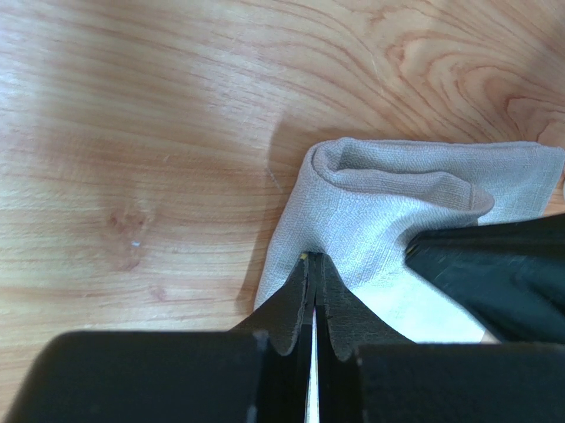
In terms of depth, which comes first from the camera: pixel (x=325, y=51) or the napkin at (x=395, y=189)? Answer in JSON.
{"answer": "pixel (x=325, y=51)"}
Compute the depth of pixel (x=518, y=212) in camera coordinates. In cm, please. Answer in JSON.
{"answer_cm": 19.4}
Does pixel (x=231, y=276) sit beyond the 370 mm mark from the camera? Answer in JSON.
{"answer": false}
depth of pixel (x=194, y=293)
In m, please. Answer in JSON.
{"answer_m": 0.159}
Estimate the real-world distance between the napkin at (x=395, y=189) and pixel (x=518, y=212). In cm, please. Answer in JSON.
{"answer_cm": 9.5}
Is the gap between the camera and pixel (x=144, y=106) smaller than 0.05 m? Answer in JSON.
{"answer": false}
